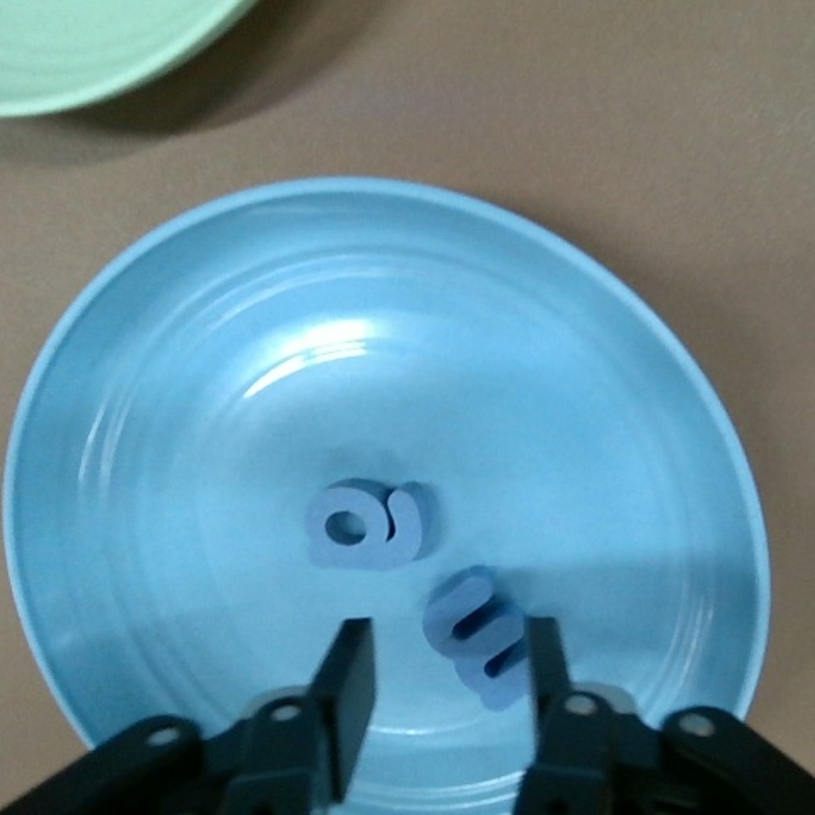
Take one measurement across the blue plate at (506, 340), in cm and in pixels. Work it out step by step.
Real size: about 19.7 cm
Opposite edges: (4, 496), (758, 496)
Size in pixels = 758 - 4 = 754 px
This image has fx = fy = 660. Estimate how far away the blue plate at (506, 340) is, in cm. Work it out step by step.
Depth = focal length * real size / size in pixels = 660 * 19.7 / 754 = 17.2 cm
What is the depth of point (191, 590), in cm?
20.4
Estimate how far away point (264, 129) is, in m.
0.176
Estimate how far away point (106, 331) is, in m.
0.172
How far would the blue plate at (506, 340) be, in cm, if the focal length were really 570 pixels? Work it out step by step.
Depth = focal length * real size / size in pixels = 570 * 19.7 / 754 = 14.9 cm
